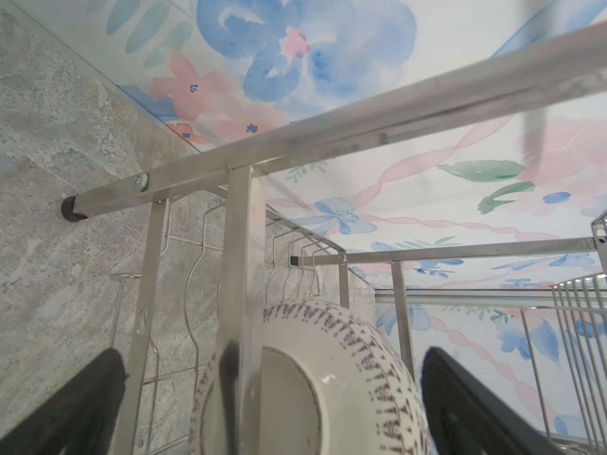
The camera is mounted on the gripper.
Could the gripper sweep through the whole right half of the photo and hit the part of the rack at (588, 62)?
yes

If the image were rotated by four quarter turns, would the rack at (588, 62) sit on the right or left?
right

